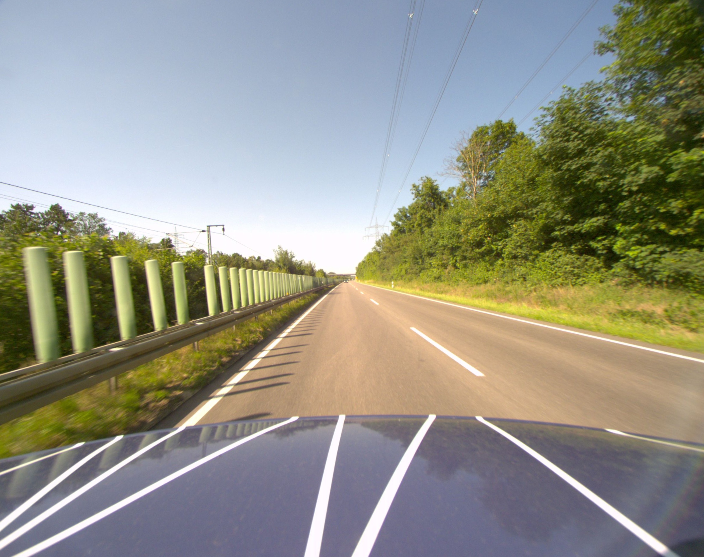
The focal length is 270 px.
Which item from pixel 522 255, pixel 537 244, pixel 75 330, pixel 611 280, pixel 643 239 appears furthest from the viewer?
pixel 522 255

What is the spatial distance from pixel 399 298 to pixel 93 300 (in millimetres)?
17757

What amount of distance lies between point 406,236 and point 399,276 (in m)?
10.9

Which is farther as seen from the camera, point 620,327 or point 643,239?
point 643,239

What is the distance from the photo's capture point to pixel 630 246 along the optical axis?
10.1 m

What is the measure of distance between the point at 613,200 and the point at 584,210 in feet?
2.79

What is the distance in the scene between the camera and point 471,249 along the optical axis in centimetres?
2144

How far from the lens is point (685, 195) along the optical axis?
7825 mm

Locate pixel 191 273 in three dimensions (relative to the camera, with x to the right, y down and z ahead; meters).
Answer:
(-5.98, -0.18, 9.70)

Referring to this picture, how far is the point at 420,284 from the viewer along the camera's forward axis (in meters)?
33.1

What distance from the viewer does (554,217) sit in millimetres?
13945

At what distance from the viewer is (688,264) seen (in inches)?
300

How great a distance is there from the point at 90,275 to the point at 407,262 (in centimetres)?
4108

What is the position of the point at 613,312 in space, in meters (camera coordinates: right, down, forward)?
(8.34, 1.09, 8.85)

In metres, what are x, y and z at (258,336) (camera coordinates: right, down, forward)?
(-2.72, 1.69, 7.60)

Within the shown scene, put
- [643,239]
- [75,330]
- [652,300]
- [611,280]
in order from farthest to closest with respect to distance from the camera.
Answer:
[611,280] > [643,239] > [652,300] > [75,330]

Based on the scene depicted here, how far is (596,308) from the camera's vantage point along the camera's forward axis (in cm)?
959

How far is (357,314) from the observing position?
40.3 ft

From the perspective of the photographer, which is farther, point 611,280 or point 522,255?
point 522,255

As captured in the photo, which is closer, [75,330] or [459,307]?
[75,330]

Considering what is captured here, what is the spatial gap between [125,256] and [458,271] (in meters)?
21.8

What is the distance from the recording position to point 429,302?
16707 mm

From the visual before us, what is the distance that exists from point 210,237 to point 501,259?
79.3 feet
